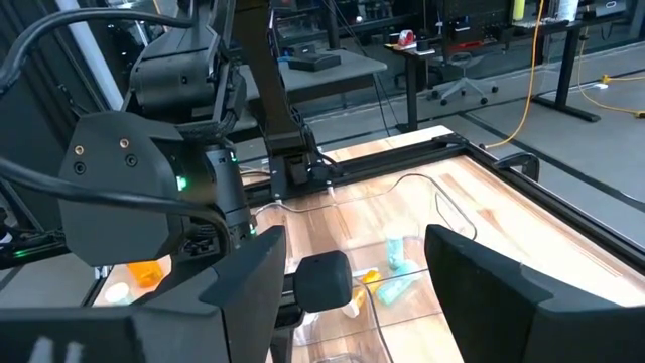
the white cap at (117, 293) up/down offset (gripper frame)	23 cm down
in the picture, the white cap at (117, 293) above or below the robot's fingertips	below
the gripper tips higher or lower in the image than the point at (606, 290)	higher
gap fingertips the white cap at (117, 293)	45 cm
